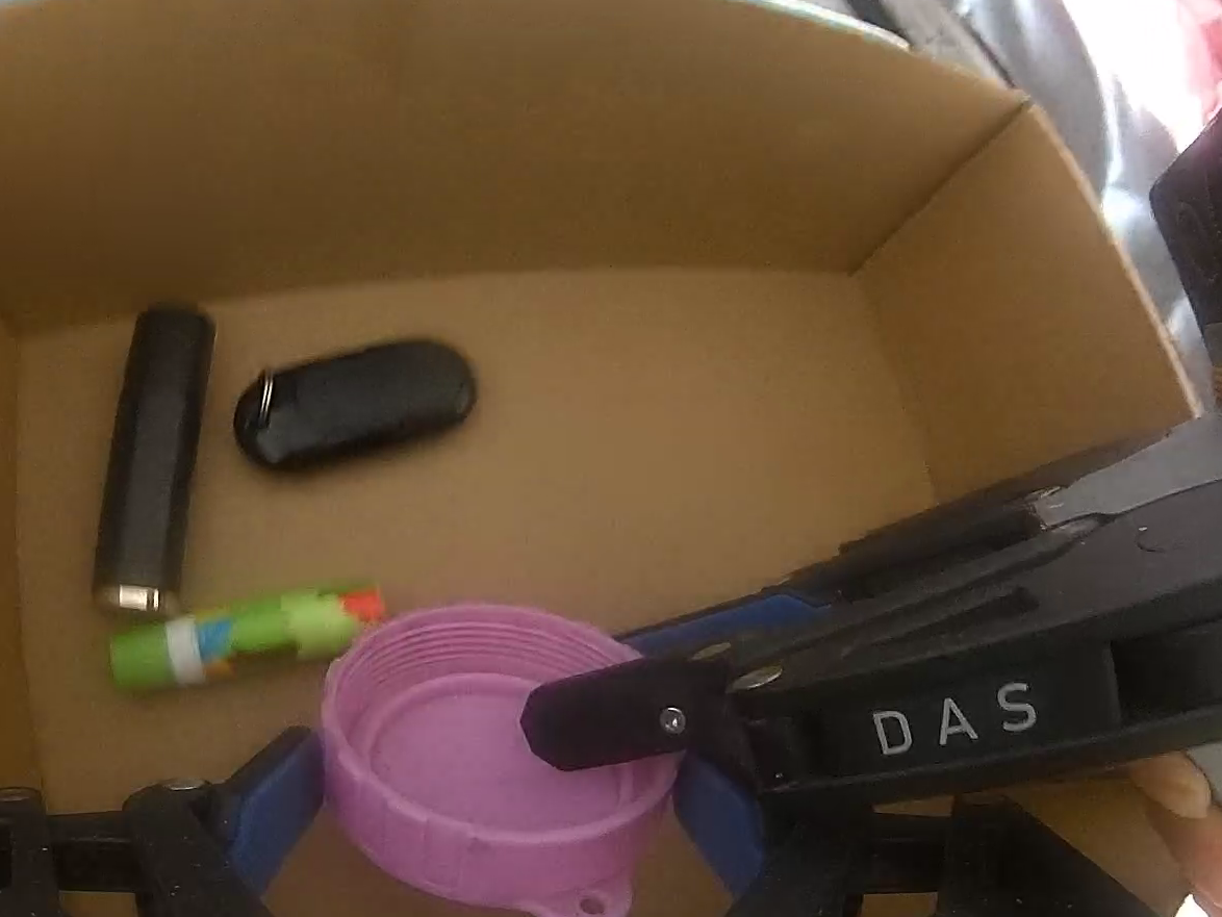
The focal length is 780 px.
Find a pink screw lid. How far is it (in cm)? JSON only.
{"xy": [486, 764], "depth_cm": 15.1}
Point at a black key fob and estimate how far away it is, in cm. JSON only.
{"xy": [356, 404], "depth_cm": 18.8}
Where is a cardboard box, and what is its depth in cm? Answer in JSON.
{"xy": [392, 119], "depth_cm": 15.0}
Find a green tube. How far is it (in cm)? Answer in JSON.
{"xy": [237, 648], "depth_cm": 16.3}
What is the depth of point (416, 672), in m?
0.16
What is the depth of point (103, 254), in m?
0.16
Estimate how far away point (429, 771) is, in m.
0.15
